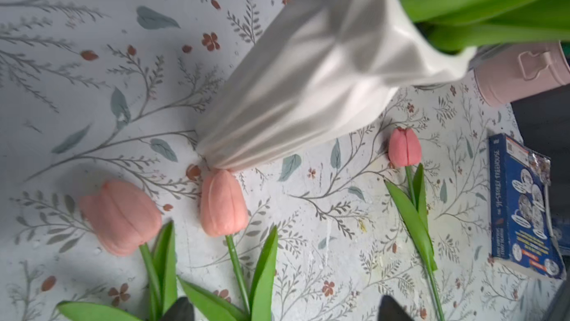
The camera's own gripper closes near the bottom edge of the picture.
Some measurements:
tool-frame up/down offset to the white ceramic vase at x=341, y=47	up 76 millimeters
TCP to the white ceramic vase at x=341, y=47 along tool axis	29 millimeters
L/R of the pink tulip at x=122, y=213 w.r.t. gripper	left
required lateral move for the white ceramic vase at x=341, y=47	right
